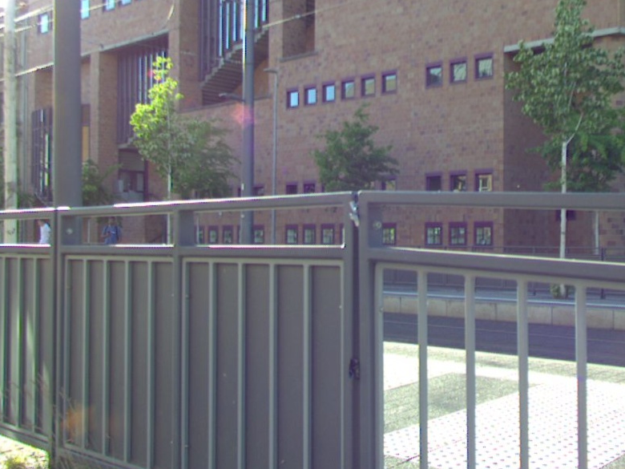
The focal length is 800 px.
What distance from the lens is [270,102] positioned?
39300 mm

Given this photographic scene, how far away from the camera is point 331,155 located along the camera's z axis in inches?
1237

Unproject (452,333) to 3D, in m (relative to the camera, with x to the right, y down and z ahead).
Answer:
(2.04, 1.39, 11.49)

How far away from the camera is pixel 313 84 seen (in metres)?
37.2

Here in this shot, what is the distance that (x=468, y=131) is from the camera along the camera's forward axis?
1225 inches

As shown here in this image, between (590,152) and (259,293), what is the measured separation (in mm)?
12908

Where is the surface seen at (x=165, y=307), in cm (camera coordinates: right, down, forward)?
(-299, 144, 1662)

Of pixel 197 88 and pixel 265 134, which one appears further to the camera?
pixel 197 88

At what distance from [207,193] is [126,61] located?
51.3m

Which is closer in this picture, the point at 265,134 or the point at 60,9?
the point at 60,9

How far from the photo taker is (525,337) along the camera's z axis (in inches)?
431

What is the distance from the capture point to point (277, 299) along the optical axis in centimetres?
1657

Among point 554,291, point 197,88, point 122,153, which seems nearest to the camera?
point 554,291

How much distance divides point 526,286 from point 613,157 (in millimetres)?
10564

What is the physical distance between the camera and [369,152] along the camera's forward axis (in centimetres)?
3064

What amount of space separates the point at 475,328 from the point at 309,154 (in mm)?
25690

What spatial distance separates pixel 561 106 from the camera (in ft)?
45.6

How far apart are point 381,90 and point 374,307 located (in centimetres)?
2102

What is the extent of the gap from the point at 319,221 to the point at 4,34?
3119 cm

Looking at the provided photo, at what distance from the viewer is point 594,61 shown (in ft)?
45.9

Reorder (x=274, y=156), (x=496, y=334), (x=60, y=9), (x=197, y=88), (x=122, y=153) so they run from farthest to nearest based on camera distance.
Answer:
(x=122, y=153) → (x=197, y=88) → (x=274, y=156) → (x=496, y=334) → (x=60, y=9)

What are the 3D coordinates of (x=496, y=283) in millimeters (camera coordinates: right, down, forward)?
(3791, 980, 16203)

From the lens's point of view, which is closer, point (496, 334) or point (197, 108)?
point (496, 334)
